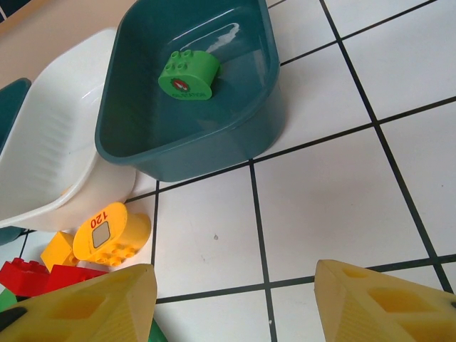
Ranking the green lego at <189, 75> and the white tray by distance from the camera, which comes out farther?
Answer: The white tray
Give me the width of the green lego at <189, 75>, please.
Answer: 52 millimeters
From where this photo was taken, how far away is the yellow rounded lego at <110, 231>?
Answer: 236 millimeters
